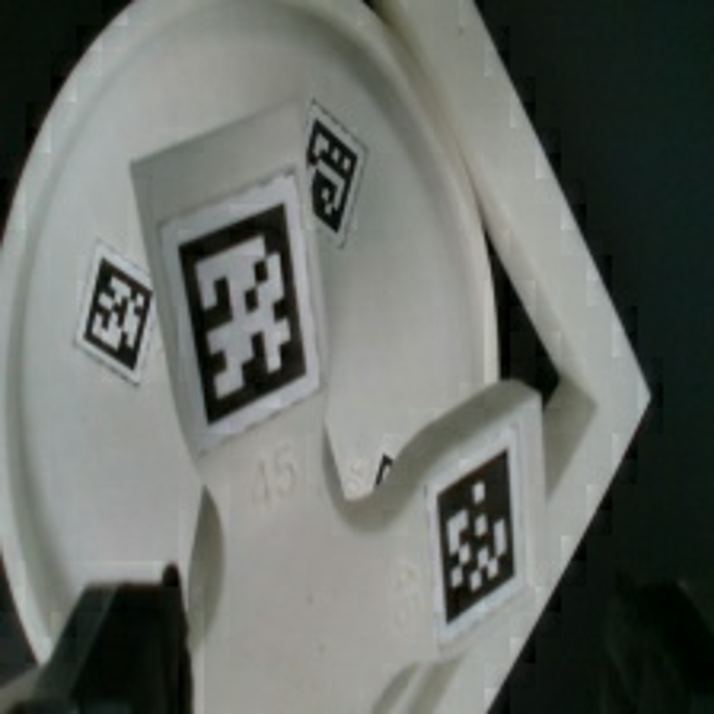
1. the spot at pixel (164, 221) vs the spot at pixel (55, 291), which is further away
The spot at pixel (55, 291)
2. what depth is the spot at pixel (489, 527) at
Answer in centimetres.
Approximately 12.2 cm
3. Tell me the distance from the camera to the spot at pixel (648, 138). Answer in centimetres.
Approximately 24.3 cm
